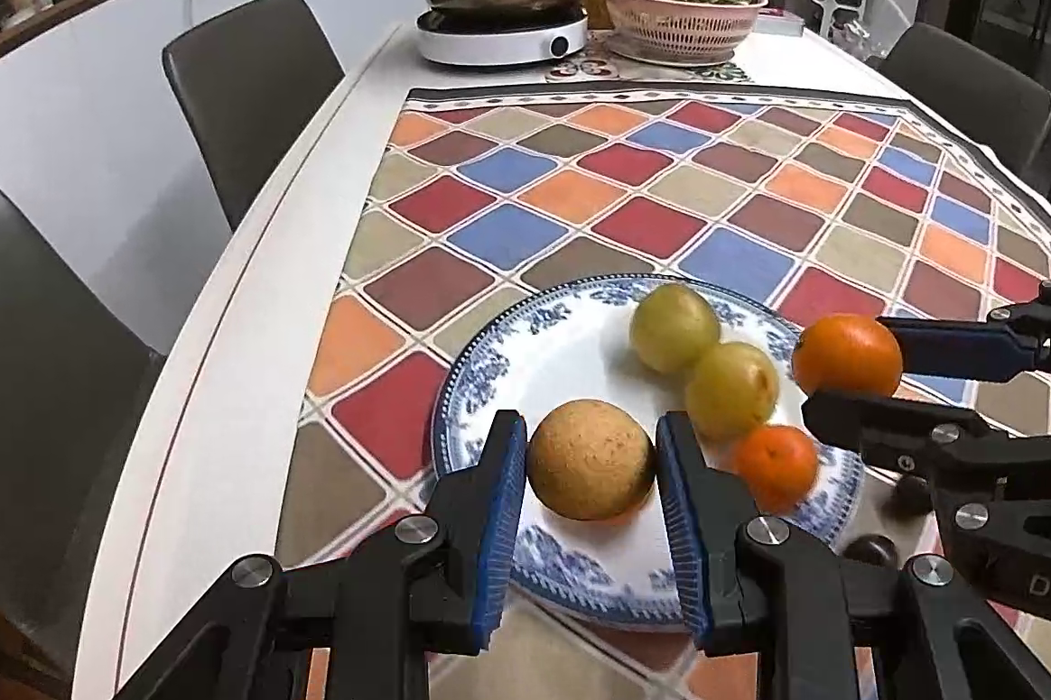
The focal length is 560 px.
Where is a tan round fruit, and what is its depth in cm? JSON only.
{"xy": [589, 456], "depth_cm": 10.6}
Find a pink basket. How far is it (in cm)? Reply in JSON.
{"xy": [679, 29], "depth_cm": 67.4}
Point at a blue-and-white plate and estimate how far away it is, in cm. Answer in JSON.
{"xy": [559, 347], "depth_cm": 31.6}
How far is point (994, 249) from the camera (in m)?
0.426
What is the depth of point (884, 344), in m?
0.145
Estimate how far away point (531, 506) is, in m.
0.237
